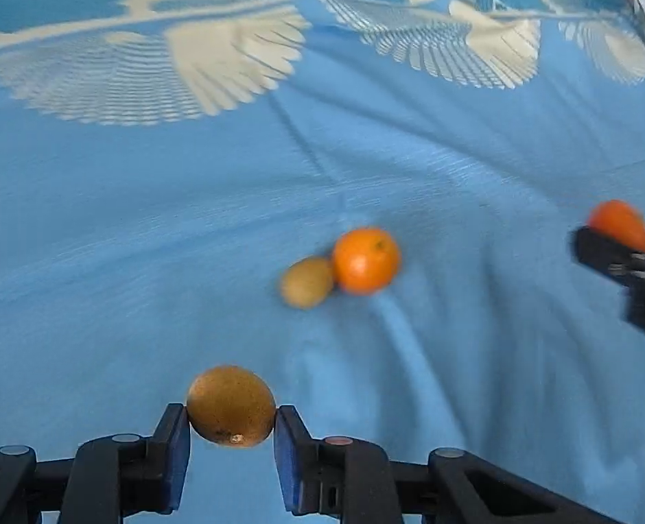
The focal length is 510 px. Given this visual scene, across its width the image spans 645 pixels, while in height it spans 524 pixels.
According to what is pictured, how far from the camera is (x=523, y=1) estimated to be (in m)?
0.61

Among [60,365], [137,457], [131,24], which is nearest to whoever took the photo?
[137,457]

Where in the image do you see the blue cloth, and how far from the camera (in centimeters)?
[43,282], 24.8 centimeters

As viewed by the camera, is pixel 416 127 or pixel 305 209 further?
pixel 416 127

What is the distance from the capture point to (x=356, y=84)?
39.5 cm

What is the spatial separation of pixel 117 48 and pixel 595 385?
0.43 meters

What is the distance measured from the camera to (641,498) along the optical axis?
0.24 metres

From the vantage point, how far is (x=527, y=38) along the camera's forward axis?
0.51 m

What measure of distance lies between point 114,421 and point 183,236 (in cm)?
11.3

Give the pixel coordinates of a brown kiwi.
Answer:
[232,405]

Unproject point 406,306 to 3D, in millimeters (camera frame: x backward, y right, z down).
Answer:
(-288, 48, 25)

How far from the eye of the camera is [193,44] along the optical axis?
0.38 m

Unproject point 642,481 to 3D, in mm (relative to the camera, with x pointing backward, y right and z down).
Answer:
(-250, 206, 128)

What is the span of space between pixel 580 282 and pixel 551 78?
0.905ft

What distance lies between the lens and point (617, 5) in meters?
0.71

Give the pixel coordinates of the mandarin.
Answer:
(621, 223)

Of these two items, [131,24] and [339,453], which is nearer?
[339,453]

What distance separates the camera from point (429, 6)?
0.50 meters

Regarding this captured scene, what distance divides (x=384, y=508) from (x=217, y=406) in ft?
0.20

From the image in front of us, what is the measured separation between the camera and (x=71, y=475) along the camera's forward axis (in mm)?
74
